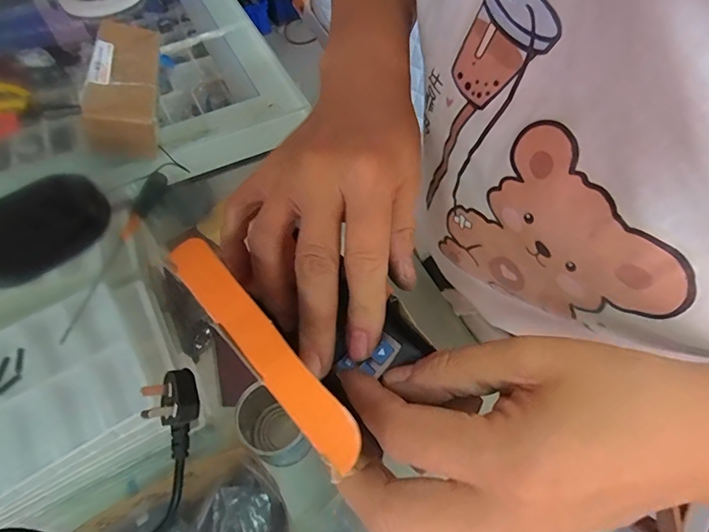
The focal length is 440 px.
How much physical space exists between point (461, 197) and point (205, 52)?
65.3cm

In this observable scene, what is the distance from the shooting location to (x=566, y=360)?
15.1cm

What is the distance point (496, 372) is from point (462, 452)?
0.033m

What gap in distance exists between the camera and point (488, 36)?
0.619ft

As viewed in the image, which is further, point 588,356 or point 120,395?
point 120,395

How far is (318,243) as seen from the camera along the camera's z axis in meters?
0.182

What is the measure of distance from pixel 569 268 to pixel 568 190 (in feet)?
0.113

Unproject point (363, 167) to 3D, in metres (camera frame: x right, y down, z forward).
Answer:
(0.003, -0.040, 0.179)

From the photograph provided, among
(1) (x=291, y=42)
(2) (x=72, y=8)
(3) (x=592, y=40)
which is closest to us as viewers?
(3) (x=592, y=40)

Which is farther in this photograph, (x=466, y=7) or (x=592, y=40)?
(x=466, y=7)

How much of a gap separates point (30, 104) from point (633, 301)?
2.217 ft

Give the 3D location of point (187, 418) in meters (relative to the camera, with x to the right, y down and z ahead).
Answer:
(-0.112, 0.102, 0.302)

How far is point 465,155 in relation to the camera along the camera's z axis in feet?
0.721

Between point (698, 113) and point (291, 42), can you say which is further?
point (291, 42)

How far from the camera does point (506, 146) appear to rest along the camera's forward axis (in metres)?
0.198

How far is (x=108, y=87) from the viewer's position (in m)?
0.422

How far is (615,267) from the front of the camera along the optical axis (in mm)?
176

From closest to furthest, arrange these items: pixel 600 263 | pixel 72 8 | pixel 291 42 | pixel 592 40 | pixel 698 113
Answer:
1. pixel 698 113
2. pixel 592 40
3. pixel 600 263
4. pixel 72 8
5. pixel 291 42

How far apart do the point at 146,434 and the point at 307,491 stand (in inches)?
8.64

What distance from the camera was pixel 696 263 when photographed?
155 millimetres

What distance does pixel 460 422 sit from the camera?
0.460 feet

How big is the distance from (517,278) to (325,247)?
0.109 meters

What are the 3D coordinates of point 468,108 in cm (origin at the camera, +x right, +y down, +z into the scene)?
(5.4, -7.4, 20.7)
